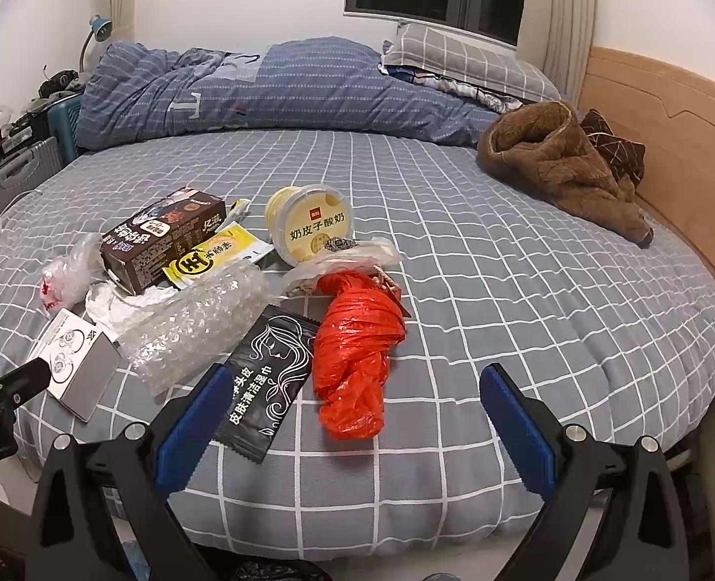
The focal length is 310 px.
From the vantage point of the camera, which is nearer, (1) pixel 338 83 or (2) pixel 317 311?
(2) pixel 317 311

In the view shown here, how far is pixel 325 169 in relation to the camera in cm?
56.7

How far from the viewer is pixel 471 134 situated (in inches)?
32.25

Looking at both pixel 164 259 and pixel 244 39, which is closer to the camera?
pixel 164 259

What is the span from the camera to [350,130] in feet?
2.758

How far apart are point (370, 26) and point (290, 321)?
127.4cm

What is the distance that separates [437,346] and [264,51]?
40.77 inches

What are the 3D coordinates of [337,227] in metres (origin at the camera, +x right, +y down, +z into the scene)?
(-0.020, -0.065, 0.311)

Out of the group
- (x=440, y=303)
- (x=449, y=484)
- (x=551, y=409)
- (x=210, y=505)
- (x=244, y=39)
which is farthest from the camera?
(x=244, y=39)

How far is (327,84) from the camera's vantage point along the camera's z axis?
0.732 meters

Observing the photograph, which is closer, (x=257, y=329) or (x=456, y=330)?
(x=257, y=329)

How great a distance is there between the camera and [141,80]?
649mm

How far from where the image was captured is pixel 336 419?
0.461 ft

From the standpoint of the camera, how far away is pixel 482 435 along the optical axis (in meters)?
0.195

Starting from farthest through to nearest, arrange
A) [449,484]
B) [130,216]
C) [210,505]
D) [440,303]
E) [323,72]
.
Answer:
1. [323,72]
2. [130,216]
3. [440,303]
4. [449,484]
5. [210,505]

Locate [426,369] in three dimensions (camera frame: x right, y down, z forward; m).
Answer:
(0.053, 0.061, 0.227)

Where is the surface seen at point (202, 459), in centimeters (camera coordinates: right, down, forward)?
(-10.0, 11.0, 15.7)

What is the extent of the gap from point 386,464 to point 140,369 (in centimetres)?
18.0

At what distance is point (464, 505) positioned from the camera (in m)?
0.162

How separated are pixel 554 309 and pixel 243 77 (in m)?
0.960

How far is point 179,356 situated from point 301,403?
0.311 feet

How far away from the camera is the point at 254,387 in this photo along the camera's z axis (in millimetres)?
195

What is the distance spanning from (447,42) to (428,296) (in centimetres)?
102.6
